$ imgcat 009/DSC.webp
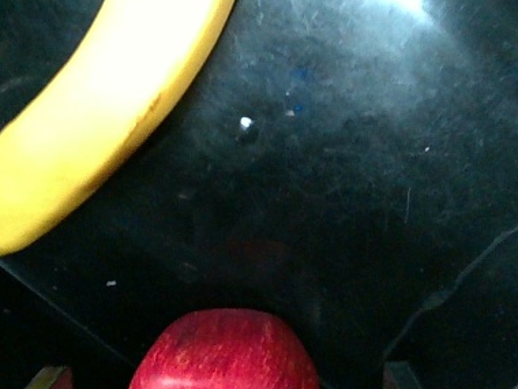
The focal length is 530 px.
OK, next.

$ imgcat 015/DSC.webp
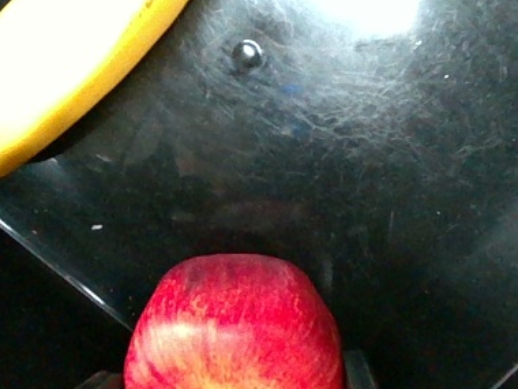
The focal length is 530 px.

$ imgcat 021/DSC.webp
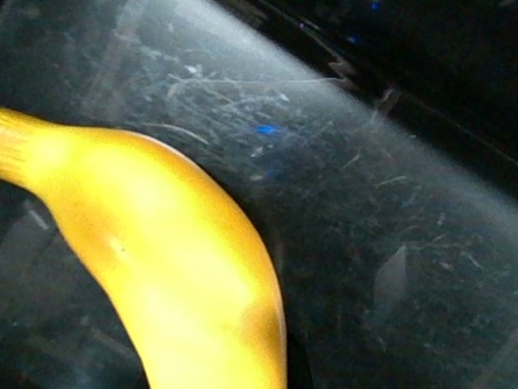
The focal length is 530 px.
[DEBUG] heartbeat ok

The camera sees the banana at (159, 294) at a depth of 12.2 centimetres.
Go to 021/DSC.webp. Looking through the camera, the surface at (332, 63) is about 14.5 centimetres away.
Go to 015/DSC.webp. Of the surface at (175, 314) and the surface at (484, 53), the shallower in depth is the surface at (175, 314).
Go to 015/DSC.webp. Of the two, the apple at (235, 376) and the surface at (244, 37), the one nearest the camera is the apple at (235, 376).
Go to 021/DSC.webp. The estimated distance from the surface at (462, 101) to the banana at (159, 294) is 8.5 centimetres.
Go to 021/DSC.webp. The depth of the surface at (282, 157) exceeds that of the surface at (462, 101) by 2.4 centimetres.
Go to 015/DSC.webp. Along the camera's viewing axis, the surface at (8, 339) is 16.7 centimetres out.
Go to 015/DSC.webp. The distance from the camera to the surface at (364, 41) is 17.4 centimetres.
